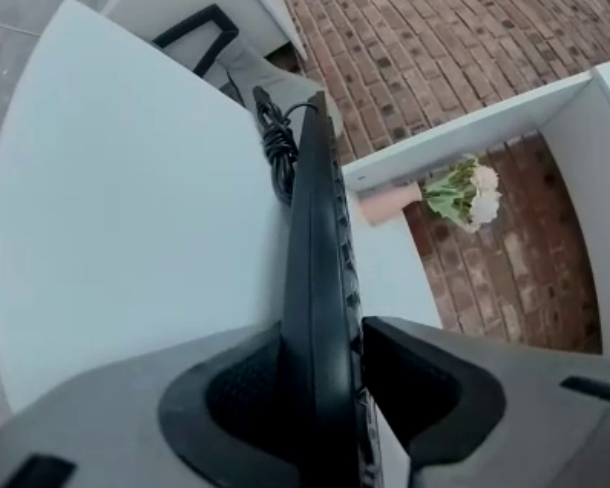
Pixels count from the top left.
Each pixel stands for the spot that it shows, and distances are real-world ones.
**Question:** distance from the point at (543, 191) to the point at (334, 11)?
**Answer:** Somewhere around 96.5 cm.

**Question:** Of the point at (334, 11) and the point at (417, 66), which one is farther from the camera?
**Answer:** The point at (334, 11) is deeper.

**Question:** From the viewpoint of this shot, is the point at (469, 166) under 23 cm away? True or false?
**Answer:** False.

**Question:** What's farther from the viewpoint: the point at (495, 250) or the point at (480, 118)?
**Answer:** The point at (495, 250) sits farther back.

